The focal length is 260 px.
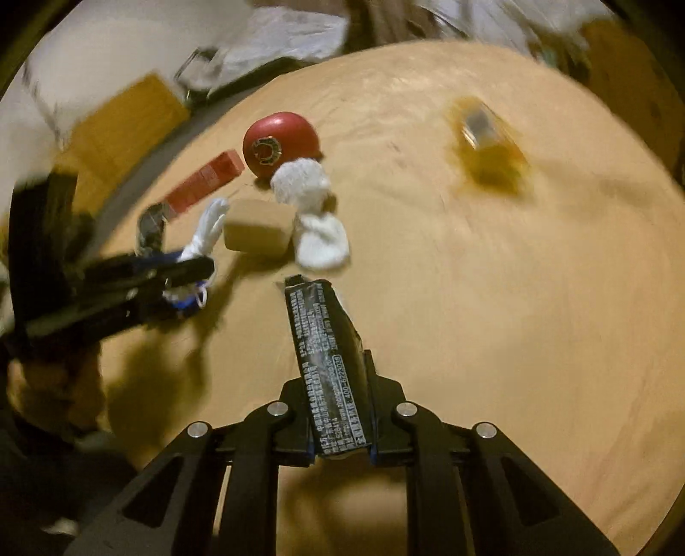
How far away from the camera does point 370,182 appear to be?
223mm

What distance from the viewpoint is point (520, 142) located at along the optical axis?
195 millimetres

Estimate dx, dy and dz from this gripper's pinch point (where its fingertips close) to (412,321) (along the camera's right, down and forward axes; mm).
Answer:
(37, -19, 14)

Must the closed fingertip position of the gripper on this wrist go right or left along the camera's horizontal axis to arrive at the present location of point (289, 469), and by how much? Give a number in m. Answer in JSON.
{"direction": "left", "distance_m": 0.031}

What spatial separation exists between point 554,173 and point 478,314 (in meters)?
0.165

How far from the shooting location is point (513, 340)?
0.381ft

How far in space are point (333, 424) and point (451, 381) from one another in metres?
0.074

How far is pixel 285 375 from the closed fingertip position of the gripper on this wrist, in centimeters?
4.5

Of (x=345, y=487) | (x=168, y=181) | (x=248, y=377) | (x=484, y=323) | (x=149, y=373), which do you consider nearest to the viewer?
(x=345, y=487)

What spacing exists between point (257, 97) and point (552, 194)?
1024 millimetres

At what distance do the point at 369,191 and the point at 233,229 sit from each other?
119 mm

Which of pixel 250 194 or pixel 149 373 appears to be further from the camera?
pixel 250 194

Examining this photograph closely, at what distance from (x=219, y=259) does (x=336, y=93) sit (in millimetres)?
467

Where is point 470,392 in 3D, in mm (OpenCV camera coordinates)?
(62, 51, 112)

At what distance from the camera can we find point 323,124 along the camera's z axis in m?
0.352

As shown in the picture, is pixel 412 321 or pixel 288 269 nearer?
pixel 412 321

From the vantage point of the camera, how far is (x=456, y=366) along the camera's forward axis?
0.399ft

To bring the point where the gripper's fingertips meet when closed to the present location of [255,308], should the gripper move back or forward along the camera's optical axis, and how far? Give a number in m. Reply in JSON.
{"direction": "forward", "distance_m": 0.057}

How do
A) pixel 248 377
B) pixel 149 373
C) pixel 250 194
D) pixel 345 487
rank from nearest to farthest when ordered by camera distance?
1. pixel 345 487
2. pixel 248 377
3. pixel 149 373
4. pixel 250 194

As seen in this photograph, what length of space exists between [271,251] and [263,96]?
0.900 meters

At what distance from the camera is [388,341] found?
0.142 metres

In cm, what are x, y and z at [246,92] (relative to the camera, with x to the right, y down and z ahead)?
(-50.7, -102.8, 100.7)

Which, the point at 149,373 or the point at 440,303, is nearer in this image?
the point at 440,303

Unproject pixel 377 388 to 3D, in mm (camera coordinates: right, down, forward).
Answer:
(12, 35, 88)

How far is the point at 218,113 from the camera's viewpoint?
2.831 ft

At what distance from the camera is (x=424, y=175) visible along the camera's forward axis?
20.5cm

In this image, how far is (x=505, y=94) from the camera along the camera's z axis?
26.6cm
